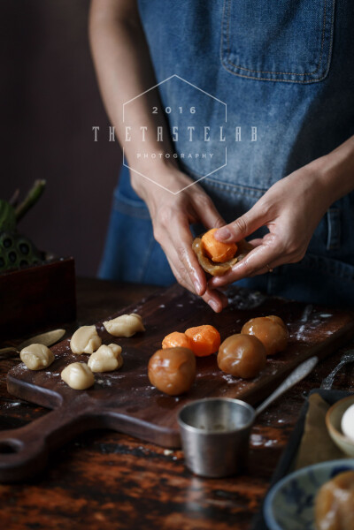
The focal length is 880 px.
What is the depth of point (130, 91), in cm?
115.0
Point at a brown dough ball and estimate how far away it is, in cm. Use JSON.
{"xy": [242, 356], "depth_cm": 84.0}
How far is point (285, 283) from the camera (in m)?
1.164
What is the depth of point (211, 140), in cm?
113.9
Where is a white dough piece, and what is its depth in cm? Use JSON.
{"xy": [125, 325], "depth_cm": 95.3}
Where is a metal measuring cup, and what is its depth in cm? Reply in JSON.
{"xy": [226, 427], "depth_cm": 75.1}
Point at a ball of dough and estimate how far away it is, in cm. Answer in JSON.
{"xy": [173, 370], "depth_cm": 81.1}
